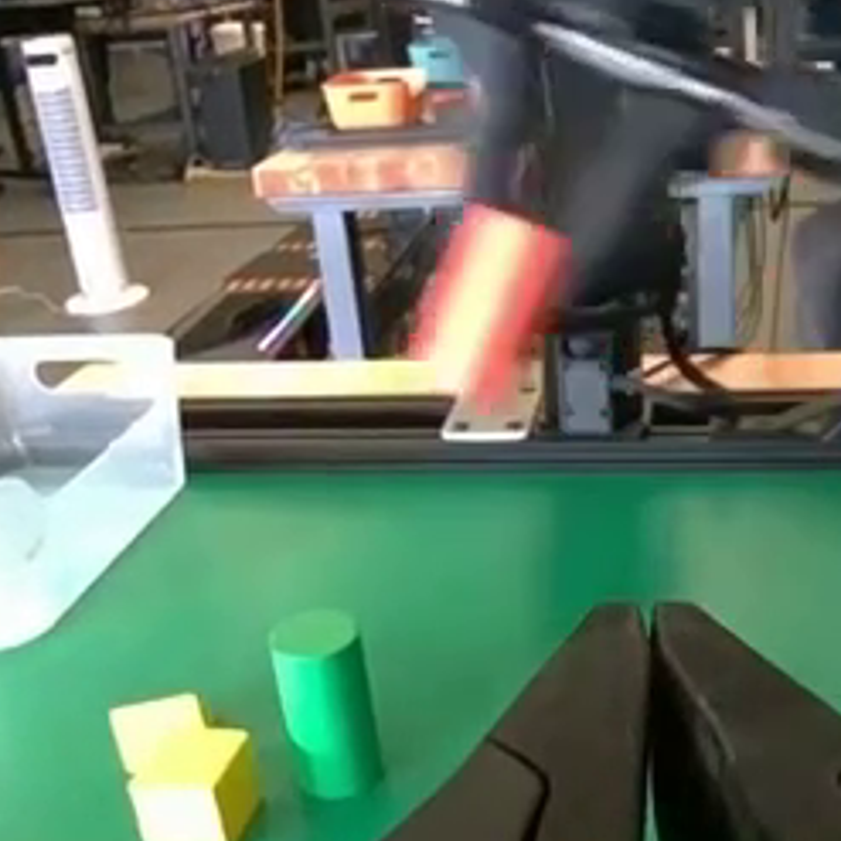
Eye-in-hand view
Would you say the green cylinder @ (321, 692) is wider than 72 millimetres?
no

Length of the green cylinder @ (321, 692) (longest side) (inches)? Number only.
2.7

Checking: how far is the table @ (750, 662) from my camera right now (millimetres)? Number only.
90

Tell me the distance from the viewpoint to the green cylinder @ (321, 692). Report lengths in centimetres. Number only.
36.4

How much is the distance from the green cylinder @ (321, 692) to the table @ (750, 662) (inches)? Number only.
11.6

